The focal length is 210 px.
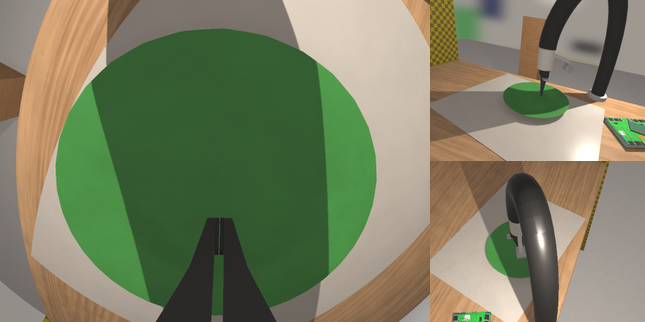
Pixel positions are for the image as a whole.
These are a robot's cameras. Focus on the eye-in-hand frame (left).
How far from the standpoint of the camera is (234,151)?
14.3 cm

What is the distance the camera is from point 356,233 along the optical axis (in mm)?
150

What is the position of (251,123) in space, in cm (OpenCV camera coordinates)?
(2.4, -2.5, 13.5)

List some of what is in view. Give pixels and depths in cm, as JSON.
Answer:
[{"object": "plate", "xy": [214, 158], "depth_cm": 14.5}]

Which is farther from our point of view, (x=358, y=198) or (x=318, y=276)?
(x=318, y=276)

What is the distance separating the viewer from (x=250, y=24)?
0.379 ft

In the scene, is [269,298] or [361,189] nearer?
[361,189]

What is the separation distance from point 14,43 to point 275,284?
1.766m

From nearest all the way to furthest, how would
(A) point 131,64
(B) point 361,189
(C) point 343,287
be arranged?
1. (A) point 131,64
2. (B) point 361,189
3. (C) point 343,287

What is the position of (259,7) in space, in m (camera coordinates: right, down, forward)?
(0.030, -0.101, 0.111)

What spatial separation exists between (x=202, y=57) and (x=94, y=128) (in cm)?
8.6

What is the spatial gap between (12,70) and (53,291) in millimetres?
1434

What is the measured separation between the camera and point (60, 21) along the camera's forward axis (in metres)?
0.111

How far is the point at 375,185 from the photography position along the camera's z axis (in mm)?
131

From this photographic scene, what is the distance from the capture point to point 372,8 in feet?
0.331

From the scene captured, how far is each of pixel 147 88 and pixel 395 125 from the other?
201 mm

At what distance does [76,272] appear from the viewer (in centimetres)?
21.2

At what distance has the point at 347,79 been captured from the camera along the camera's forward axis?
125mm
